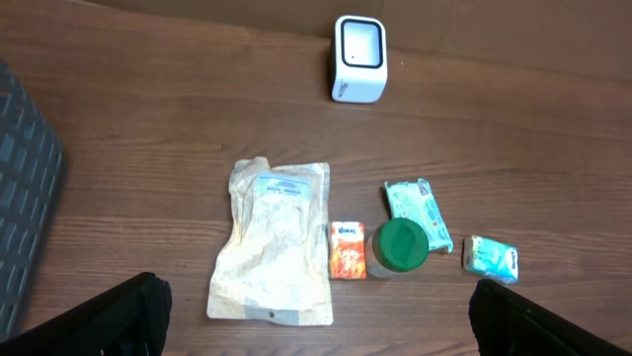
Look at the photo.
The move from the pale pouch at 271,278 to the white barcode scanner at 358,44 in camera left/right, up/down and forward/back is 13 centimeters right, 35 centimeters up and 13 centimeters forward.
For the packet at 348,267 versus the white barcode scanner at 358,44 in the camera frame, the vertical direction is down.
